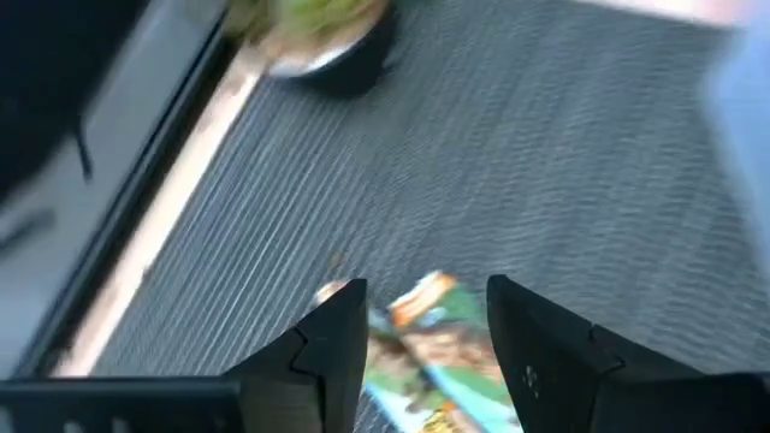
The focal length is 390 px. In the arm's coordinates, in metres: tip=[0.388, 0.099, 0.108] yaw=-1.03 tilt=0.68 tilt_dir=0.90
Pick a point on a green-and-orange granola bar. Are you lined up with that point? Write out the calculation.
Green-and-orange granola bar: at (425, 343)
Spot straight below the gripper: (461, 308)
Error right in the image ≈ -0.019 m
Error up in the image ≈ -0.016 m
Image right, in the arm's axes = (cos(yaw), sin(yaw)) = (cos(-1.03), sin(-1.03)) = (0.515, -0.857)
Image up, in the arm's axes = (-sin(yaw), cos(yaw)) = (0.857, 0.515)
Move = error right · image right + error up · image up = -0.019 · (0.515, -0.857) + (-0.016) · (0.857, 0.515) = (-0.023, 0.008) m
Target = tip + move = (0.388, 0.099) + (-0.023, 0.008) = (0.365, 0.107) m
Length of the move = √((-0.023)² + 0.008²) = 0.024 m
Lined up (within 0.02 m)? 0.024 ≥ 0.02, so no
